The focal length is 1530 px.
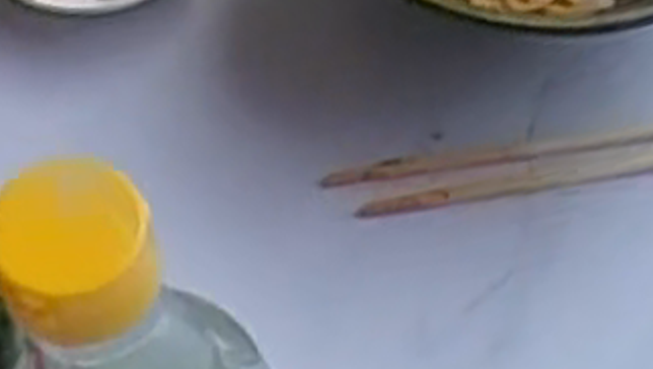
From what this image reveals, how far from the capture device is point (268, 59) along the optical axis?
594 millimetres

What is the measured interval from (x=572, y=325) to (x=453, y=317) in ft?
0.139

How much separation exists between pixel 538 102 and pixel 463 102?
29mm

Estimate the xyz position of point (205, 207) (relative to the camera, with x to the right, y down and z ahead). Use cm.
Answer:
(-4.4, 0.8, 55.6)

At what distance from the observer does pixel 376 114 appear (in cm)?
57.9

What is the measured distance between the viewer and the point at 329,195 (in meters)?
0.565

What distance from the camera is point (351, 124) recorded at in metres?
0.577

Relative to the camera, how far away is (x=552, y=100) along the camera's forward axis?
0.577 metres

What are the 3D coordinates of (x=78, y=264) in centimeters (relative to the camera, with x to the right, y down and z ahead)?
(-4.4, 1.4, 27.2)

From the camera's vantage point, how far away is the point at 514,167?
0.567 m

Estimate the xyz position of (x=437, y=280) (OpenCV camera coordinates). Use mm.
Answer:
(39, 34, 543)

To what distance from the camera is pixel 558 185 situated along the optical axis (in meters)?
0.564

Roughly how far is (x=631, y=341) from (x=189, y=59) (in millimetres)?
197

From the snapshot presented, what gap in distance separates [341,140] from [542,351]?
0.109 metres

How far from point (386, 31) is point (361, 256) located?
98 mm

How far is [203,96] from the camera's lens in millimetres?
581

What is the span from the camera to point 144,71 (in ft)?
1.914

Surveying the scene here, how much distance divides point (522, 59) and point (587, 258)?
8.4 cm
